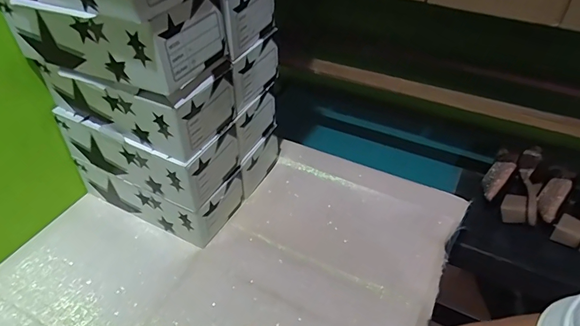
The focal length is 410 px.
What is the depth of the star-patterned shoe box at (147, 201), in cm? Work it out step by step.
Edge pixels: (86, 185), (243, 196)
Actual span ~ 27.7 cm
Span in the image = sqrt((243 - 86)**2 + (196 - 185)**2) = 157 px
Distance from the camera = focal length * actual span / span in the image = 410 * 27.7 / 157 = 72.3 cm
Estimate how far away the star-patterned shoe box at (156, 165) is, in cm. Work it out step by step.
Edge pixels: (61, 132), (237, 152)
Actual span ~ 28.3 cm
Span in the image = sqrt((237 - 61)**2 + (152 - 132)**2) = 177 px
Distance from the camera = focal length * actual span / span in the image = 410 * 28.3 / 177 = 65.6 cm
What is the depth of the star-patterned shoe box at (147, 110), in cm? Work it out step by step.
Edge pixels: (41, 78), (231, 77)
Actual span ~ 27.9 cm
Span in the image = sqrt((231 - 41)**2 + (78 - 77)**2) = 190 px
Distance from the camera = focal length * actual span / span in the image = 410 * 27.9 / 190 = 60.2 cm
